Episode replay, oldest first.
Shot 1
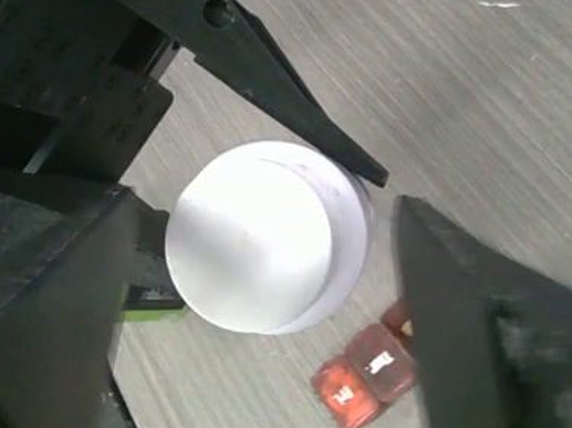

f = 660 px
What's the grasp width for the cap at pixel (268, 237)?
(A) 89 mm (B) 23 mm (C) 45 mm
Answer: C
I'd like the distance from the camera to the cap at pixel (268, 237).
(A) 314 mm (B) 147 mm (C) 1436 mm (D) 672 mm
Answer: B
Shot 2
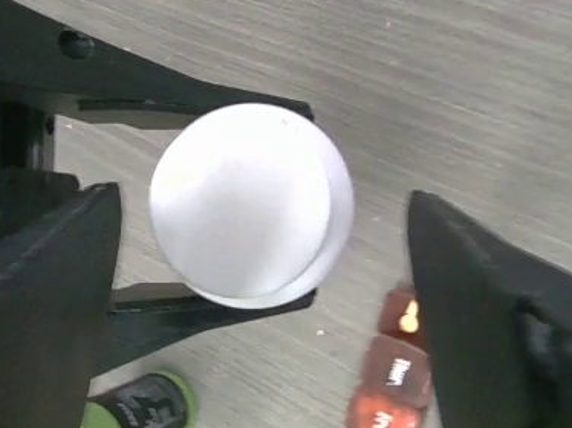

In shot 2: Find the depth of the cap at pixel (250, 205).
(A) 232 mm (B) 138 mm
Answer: B
